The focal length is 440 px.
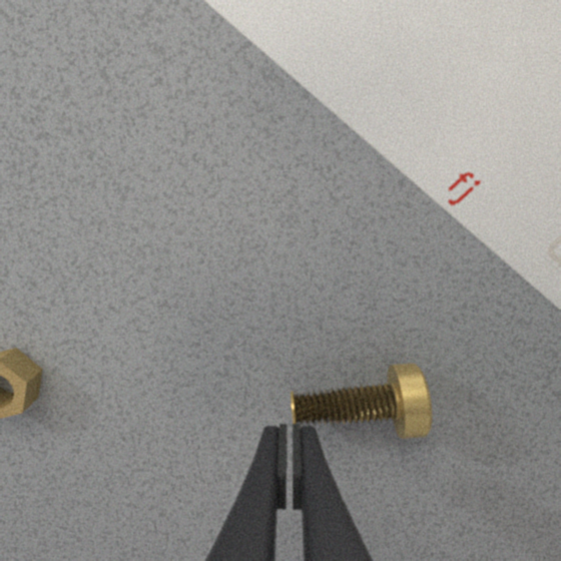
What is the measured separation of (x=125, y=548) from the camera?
0.554ft

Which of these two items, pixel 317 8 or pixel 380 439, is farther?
pixel 380 439

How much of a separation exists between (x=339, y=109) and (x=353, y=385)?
8.9 cm

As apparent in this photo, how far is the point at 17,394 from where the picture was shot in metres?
0.141

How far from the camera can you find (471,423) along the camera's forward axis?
155 mm

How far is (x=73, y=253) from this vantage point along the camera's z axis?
14.0 cm

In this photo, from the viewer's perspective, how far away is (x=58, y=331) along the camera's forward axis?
14.7cm

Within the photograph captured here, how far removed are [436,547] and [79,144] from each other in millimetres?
189

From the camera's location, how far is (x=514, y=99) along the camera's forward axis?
0.130m

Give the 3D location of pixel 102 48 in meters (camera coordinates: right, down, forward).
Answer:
(-0.051, -0.066, 0.126)

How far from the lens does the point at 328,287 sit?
0.143 meters

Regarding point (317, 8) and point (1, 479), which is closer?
point (317, 8)

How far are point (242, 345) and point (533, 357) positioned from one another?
0.321ft

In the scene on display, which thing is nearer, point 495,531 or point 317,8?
point 317,8

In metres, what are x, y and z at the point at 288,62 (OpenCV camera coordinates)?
(0.002, -0.063, 0.128)

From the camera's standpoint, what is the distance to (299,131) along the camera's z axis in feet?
0.430

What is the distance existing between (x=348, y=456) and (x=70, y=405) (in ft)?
0.326
